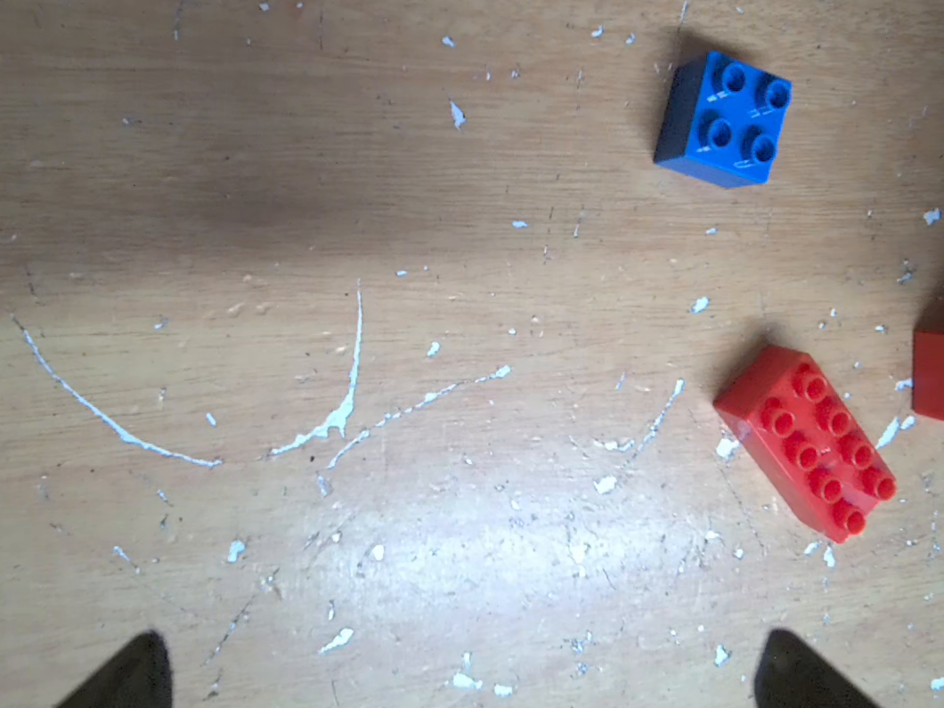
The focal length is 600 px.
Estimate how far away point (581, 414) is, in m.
0.216
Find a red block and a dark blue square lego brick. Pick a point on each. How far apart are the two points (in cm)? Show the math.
Red block: pixel (783, 409), depth ~ 20.8 cm
Dark blue square lego brick: pixel (718, 142), depth ~ 19.2 cm
Difference in the image plane ~ 8.8 cm
Depth difference = 20.8 - 19.2 = 1.6 cm
Distance = sqrt(difference in the image plane**2 + depth difference**2) = sqrt(8.8**2 + 1.6**2) = 8.9 cm
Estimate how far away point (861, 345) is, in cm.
23.8
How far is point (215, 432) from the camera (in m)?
0.190
